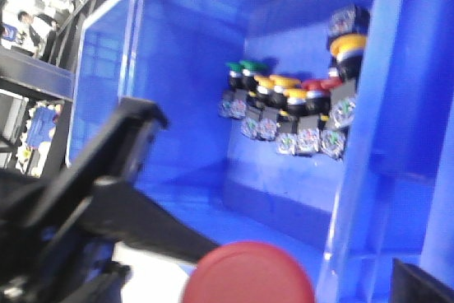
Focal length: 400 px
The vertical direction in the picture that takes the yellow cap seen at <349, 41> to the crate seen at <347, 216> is down.
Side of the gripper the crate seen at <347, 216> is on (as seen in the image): right
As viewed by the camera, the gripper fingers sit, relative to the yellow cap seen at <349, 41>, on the left.
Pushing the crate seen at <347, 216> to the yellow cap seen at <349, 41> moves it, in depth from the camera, farther
